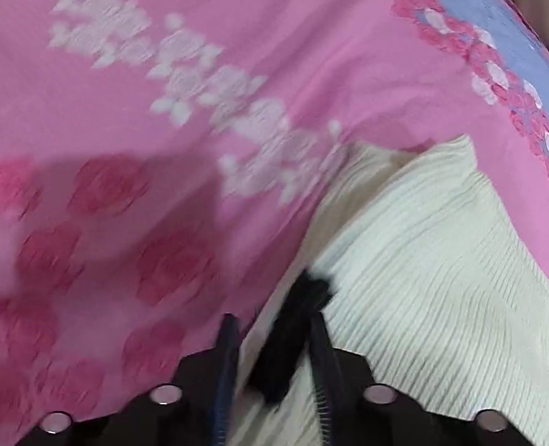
So how far is point (434, 272) from the sweater at pixel (449, 293)? Give it in centimeters.
approx 1.4 centimeters

At what distance from the camera does the sheet at pixel (104, 75) appear? Give it in centimeters.
Close to 17.5 centimeters.

How far away does point (80, 253) sit from the point where this was shot? Give it in centimeters.
It's roughly 14.6 centimeters from the lens.

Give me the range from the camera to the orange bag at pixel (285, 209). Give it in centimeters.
No orange bag in view, so I can't say.

Could you tell me how far apart point (303, 169) and point (433, 4) really are? Give it in centimeters.
~28.1 centimeters

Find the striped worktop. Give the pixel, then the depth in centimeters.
I can't tell, because I don't see any striped worktop.

